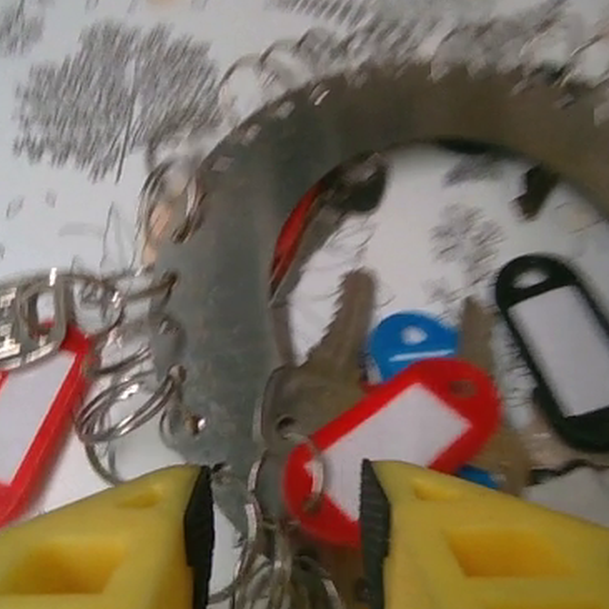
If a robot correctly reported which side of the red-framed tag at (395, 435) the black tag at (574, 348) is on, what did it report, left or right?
right
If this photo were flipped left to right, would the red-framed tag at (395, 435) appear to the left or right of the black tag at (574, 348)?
right
